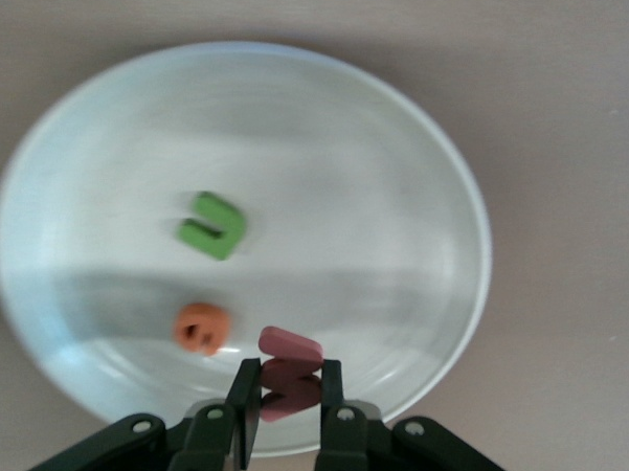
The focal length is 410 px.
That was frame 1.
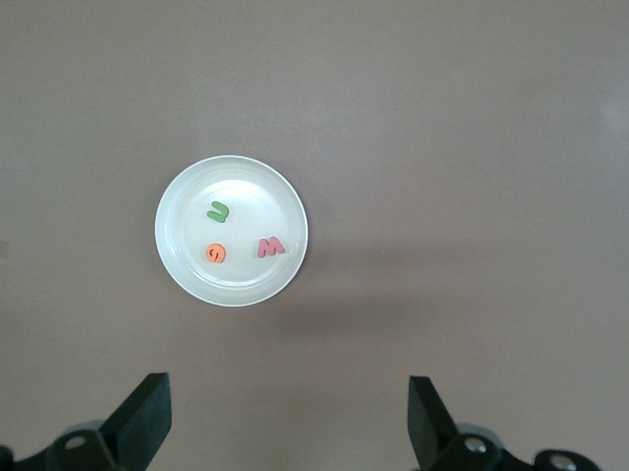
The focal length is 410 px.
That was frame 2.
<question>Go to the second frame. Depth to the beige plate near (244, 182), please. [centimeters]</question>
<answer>~54.0 cm</answer>
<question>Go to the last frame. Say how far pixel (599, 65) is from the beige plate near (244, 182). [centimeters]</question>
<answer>~49.3 cm</answer>
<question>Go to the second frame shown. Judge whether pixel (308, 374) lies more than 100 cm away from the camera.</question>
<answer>no</answer>
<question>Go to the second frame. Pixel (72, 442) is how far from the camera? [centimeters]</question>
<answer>~10.5 cm</answer>
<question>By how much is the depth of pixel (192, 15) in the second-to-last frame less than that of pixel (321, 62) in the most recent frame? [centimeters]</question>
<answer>37.9 cm</answer>
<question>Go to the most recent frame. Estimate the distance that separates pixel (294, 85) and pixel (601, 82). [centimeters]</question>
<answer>~40.6 cm</answer>
